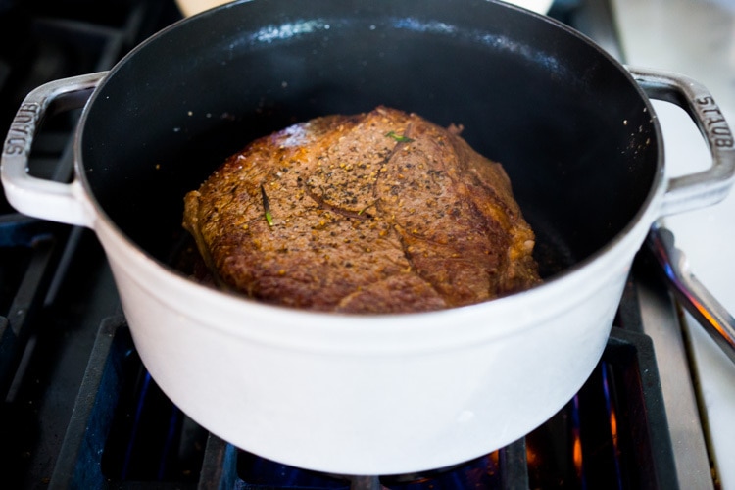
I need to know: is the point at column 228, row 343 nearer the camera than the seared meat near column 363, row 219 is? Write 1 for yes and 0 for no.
1
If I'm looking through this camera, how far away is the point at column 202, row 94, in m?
0.512
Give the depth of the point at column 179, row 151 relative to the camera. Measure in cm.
51.7
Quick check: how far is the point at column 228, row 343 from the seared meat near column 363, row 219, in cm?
12.0
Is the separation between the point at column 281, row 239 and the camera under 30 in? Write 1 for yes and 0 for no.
1
